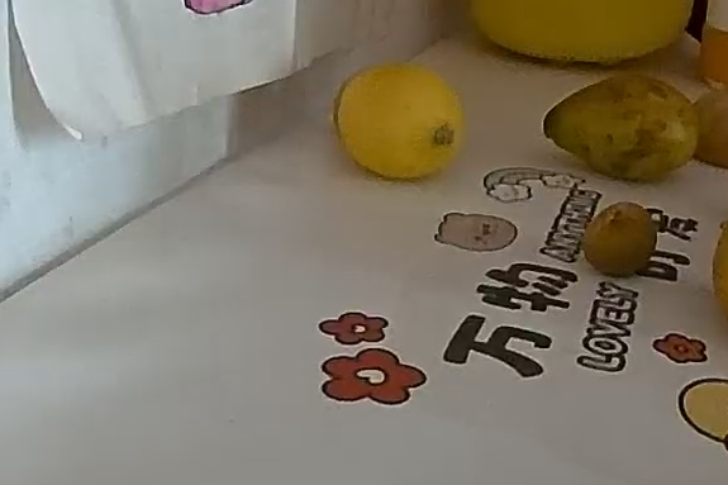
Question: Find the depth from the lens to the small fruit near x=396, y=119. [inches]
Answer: Approximately 16.2 inches.

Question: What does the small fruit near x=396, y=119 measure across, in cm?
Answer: Looks like 5.9 centimeters.

